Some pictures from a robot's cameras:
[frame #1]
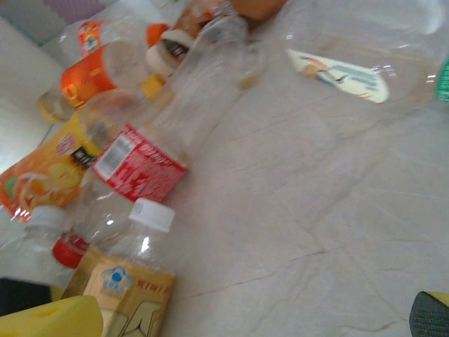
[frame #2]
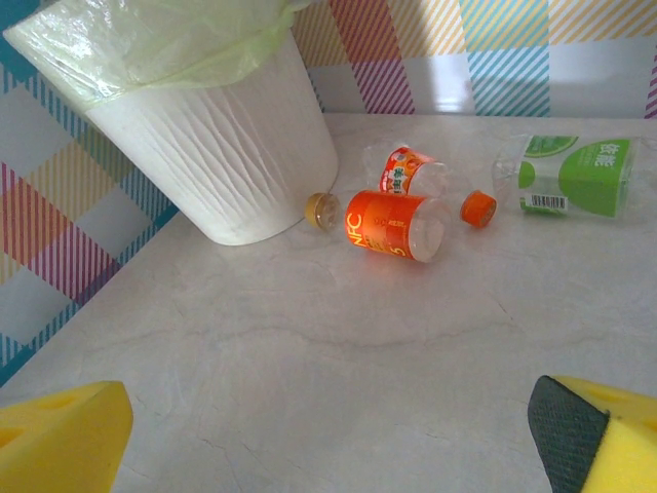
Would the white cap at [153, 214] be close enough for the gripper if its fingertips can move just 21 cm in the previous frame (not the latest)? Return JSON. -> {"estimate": true}
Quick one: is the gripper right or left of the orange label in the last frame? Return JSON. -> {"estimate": "left"}
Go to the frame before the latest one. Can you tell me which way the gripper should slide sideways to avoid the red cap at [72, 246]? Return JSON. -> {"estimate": "right"}
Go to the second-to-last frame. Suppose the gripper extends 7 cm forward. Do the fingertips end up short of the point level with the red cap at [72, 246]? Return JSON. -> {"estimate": true}
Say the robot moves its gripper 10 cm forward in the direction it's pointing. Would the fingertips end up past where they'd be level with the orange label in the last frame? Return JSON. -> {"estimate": false}
